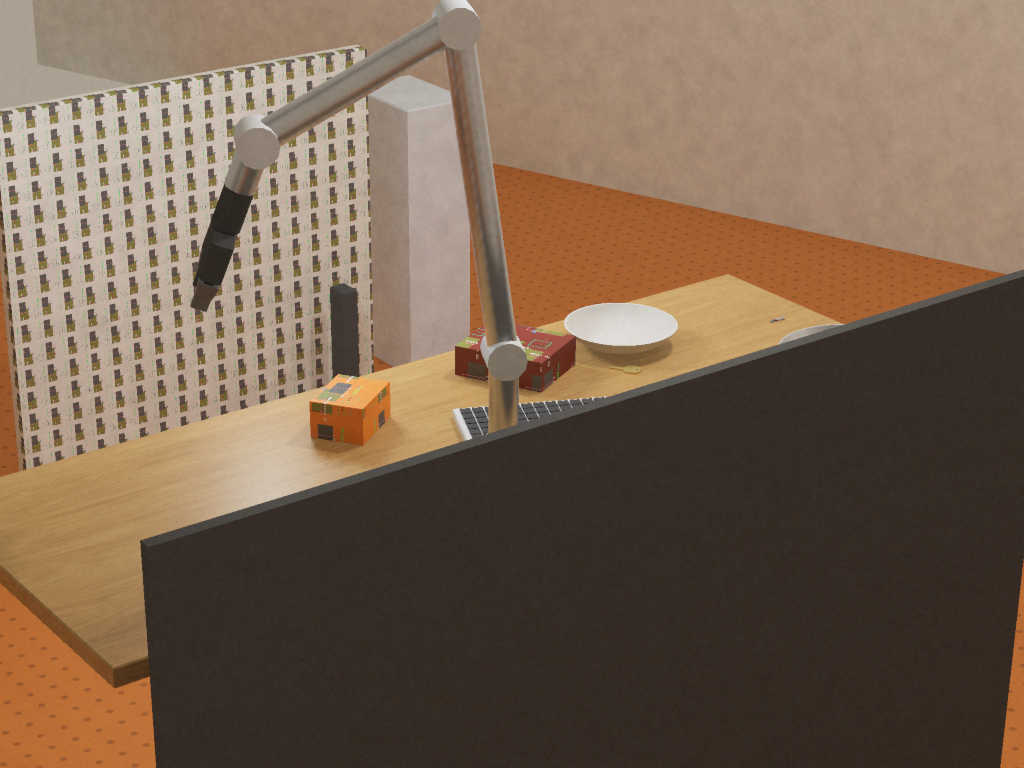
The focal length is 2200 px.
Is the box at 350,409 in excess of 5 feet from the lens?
Yep

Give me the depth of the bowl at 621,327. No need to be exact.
12 feet

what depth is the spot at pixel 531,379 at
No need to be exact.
11 feet

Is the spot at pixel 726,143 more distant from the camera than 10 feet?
Yep

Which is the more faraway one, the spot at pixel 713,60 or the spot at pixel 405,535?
The spot at pixel 713,60

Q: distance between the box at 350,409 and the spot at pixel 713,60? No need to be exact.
13 feet

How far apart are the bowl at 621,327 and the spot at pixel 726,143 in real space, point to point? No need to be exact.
11 feet

